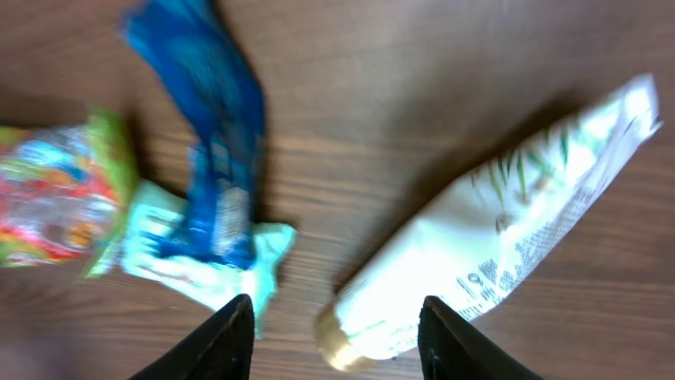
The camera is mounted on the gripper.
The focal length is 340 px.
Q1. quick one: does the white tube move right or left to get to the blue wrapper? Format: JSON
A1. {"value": "left"}

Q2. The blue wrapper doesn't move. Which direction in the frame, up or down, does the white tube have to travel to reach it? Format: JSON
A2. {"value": "up"}

